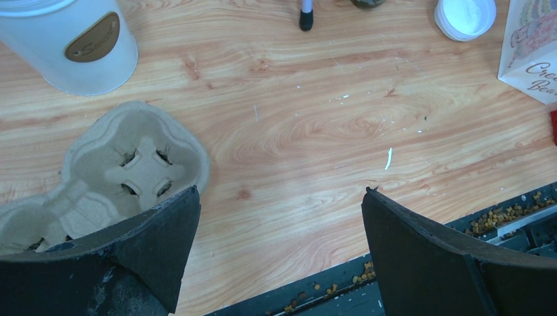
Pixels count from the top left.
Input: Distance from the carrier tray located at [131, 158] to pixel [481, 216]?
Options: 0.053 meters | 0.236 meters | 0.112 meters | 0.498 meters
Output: 0.498 meters
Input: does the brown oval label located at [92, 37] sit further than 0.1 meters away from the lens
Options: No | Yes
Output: Yes
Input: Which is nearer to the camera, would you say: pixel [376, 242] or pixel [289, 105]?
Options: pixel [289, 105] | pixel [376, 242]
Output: pixel [376, 242]
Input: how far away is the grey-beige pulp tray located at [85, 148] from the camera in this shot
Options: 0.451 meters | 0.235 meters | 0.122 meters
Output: 0.235 meters
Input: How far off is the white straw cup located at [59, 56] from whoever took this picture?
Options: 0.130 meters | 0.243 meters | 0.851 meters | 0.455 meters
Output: 0.243 meters
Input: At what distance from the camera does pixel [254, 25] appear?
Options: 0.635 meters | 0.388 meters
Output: 0.388 meters
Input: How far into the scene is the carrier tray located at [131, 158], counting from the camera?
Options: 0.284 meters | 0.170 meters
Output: 0.284 meters
